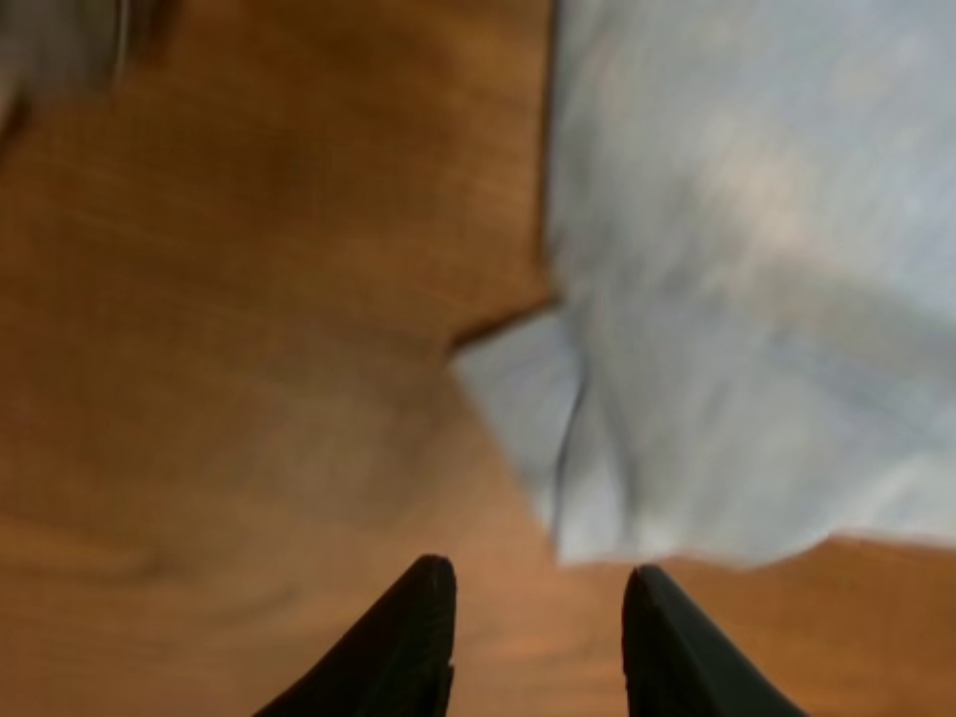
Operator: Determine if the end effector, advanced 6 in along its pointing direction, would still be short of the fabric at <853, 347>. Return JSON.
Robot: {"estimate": false}
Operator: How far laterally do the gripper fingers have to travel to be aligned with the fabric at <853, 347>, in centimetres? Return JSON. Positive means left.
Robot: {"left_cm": -8.2}
